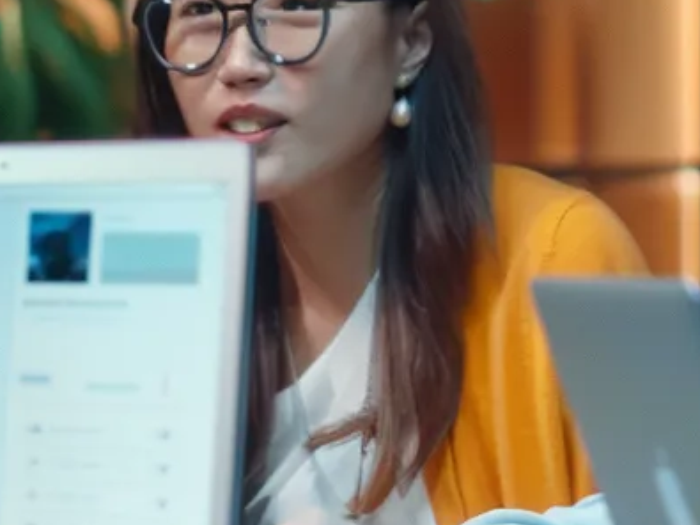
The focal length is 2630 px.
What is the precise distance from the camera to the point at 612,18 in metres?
5.50

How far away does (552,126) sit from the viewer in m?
5.61

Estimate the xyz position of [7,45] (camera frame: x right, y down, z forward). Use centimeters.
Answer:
(-61, -39, 469)

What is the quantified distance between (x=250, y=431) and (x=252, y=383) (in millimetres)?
48

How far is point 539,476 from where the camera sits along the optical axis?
89.9 inches

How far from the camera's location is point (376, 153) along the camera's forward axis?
2473mm

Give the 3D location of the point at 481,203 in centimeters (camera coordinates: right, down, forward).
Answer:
(12, -5, 241)

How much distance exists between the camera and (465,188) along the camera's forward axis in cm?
242

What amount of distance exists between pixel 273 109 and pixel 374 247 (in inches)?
6.3

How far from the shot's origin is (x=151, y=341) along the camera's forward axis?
1.34m

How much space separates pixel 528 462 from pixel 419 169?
30 centimetres

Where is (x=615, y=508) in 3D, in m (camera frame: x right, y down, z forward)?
(0.14, 0.13, 1.41)

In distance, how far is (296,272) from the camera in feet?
7.98

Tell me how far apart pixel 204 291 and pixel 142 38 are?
1.17 m

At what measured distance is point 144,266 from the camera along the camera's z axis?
136 centimetres

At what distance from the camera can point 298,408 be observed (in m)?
2.32
